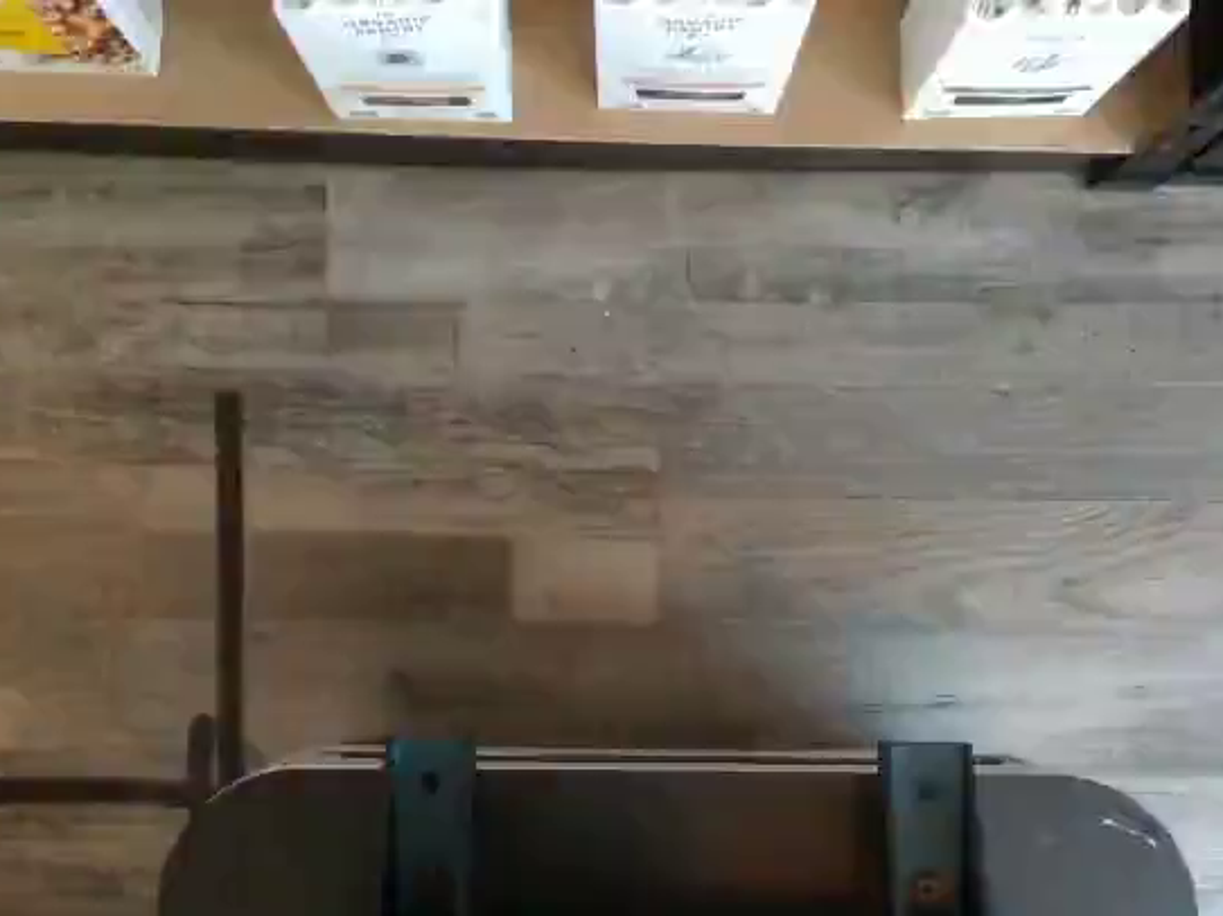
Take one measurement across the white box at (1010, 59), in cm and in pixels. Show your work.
Real span: about 14.4 cm
Endpoints: (901, 59), (1140, 59)
Apparent span = 1140 - 901 = 239 px
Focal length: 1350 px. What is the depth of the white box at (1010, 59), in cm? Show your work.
Distance from the camera = focal length * real span / apparent span = 1350 * 14.4 / 239 = 81.3 cm
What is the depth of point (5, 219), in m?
1.007
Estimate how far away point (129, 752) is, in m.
0.998
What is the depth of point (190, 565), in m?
1.000
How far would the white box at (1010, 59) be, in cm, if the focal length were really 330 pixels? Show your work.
Distance from the camera = focal length * real span / apparent span = 330 * 14.4 / 239 = 19.9 cm
